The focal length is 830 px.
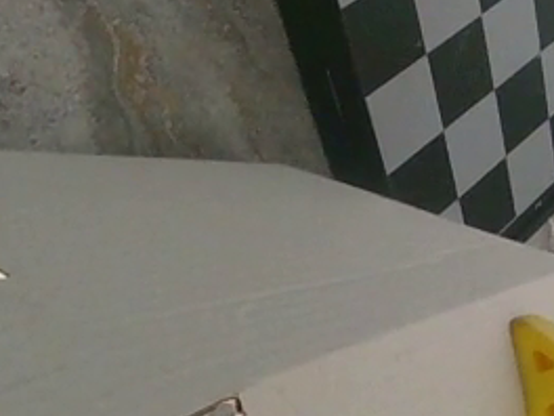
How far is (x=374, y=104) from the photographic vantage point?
0.35m

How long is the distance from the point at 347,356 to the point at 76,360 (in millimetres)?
47

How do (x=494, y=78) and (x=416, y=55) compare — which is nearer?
(x=416, y=55)

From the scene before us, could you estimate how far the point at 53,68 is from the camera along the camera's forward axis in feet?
0.99

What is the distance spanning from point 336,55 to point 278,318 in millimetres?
202

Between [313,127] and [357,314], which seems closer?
[357,314]

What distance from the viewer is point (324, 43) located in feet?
1.13

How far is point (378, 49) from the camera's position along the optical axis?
342 millimetres

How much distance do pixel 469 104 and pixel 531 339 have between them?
0.22 metres

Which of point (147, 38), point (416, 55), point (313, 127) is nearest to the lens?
point (147, 38)

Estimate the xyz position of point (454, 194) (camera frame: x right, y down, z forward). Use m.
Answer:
(0.088, -0.007, 0.399)

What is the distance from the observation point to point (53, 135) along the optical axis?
0.31 metres

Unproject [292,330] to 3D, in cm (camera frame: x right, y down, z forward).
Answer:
(0.3, 2.3, 15.4)

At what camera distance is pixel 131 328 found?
146 millimetres

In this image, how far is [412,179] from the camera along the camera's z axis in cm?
37.7

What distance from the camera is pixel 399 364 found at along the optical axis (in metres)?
0.16

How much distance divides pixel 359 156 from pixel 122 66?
0.372 feet
